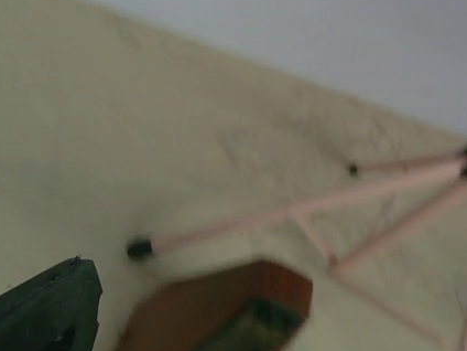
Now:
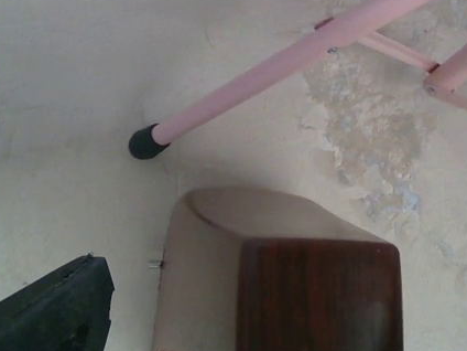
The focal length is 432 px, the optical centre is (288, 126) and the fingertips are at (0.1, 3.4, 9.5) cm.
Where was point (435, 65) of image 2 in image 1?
[334, 259]
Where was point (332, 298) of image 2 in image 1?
[288, 286]
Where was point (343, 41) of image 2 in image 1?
[281, 220]
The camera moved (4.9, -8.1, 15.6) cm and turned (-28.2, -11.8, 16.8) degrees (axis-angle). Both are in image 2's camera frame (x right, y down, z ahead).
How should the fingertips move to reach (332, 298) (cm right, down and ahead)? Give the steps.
Same point in image 1: (288, 286)
Lens distortion: small
Corrected for the turn = (288, 286) rotated by (28.2, 11.8, -16.8) degrees = (391, 50)
Disparity in y = 50 - 298 = -248 px
Pixels from centre = 50 - 126 = -76 px
Depth = (focal length × move down - pixels from centre × move ahead) / disparity = (432 × (-8.1) - (-76) × 15.6) / (-248) = (-3499.2 - (-1185.6)) / (-248) = -2313.6 / (-248) = 9.3 cm
Right of the camera = (x - centre x) × depth / focal length = (332 - 288) × 9.3 / 432 = 0.9 cm
Down from the camera = (y - centre y) × depth / focal length = (298 - 126) × 9.3 / 432 = 3.7 cm
Offset = (right, down, depth) - fingertips = (0.9, 3.7, 9.3) - (0.1, 3.4, 9.5) = (0.8, 0.3, -0.2) cm
Between the fingers? yes
